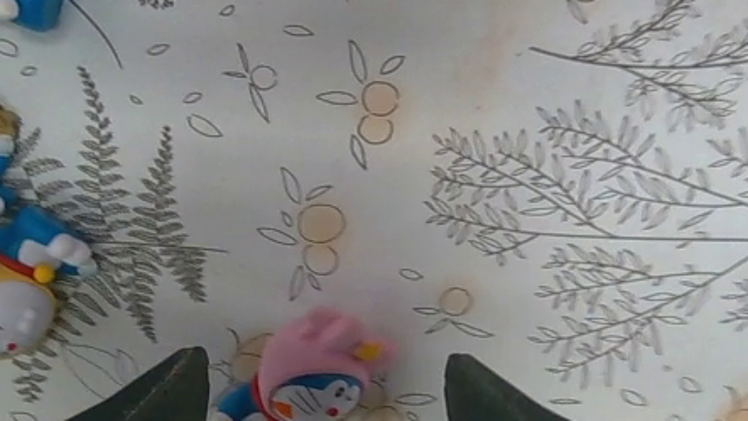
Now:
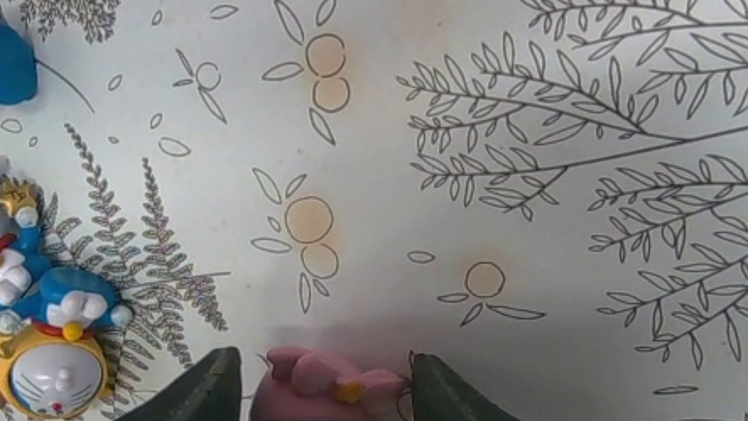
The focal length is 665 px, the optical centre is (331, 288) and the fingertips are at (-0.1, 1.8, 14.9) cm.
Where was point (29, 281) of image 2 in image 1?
[2, 211]
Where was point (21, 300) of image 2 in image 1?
out of view
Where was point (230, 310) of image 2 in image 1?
[214, 284]
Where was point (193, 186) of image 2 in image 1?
[212, 166]
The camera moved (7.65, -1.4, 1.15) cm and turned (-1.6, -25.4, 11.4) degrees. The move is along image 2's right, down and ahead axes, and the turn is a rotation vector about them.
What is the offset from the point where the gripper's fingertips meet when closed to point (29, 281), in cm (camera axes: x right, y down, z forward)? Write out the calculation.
Same point in image 1: (2, 211)
Lens distortion: small
Without the rotation = (2, 211) rotated by (1.6, 25.4, -11.4) degrees = (309, 233)
Shift in x = 309 - 29 = 280 px
Pixels from centre = 309 - 331 = -22 px
Depth = (focal length * move right - pixels from centre * move ahead) / shift = (665 * 7.65 - (-22) * 1.15) / 280 = (5087.25 - (-25.3)) / 280 = 5112.55 / 280 = 18.3 cm
Right of the camera = (x - centre x) * depth / focal length = (29 - 331) * 18.3 / 665 = -8.3 cm
Down from the camera = (y - centre y) * depth / focal length = (281 - 288) * 18.3 / 665 = -0.2 cm
Offset = (right, down, depth) - fingertips = (-8.3, -0.2, 18.3) - (-0.1, 1.8, 14.9) = (-8.2, -2.0, 3.4) cm
Between the fingers? no
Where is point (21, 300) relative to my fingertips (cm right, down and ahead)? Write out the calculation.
Same point in image 1: out of view, so can't triangulate
Depth by eye ~ 18.1 cm
Right of the camera = (x - centre x) * depth / focal length = (21 - 331) * 18.1 / 665 = -8.4 cm
Down from the camera = (y - centre y) * depth / focal length = (300 - 288) * 18.1 / 665 = 0.3 cm
Offset = (right, down, depth) - fingertips = (-8.4, 0.3, 18.1) - (-0.1, 1.8, 14.9) = (-8.3, -1.5, 3.2) cm
Between the fingers? no
